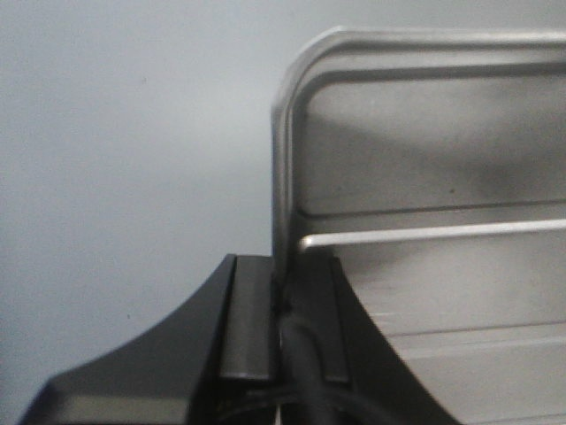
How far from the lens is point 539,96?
14.0 cm

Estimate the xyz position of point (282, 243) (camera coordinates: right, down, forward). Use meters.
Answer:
(0.003, 0.014, 0.118)

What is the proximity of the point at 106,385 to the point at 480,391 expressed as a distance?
16.9 cm

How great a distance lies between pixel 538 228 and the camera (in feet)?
0.431

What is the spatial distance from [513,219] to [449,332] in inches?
1.87

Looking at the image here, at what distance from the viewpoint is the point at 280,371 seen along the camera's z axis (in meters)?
0.084

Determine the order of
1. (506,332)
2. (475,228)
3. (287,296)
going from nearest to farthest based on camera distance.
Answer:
(287,296) < (475,228) < (506,332)

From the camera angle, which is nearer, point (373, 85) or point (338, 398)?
point (338, 398)

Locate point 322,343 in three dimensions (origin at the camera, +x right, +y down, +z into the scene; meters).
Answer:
(0.009, 0.028, 0.081)

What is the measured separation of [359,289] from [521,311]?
6.3cm

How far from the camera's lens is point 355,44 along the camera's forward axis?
112 mm

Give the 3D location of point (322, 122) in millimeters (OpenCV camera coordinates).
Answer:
(15, -20, 132)

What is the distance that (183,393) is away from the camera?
0.061 m

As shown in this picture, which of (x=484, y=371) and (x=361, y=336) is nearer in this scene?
(x=361, y=336)

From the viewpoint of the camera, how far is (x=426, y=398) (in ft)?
0.229

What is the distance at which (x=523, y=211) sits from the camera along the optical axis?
6.13 inches

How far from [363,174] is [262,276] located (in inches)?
2.01

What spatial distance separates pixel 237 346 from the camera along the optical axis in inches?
3.38

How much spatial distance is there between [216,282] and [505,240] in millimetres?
97

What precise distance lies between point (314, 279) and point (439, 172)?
0.222 ft

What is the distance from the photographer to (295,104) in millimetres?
125

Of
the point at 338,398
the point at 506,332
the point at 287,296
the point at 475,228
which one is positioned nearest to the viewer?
the point at 338,398

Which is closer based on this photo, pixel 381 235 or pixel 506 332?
pixel 381 235
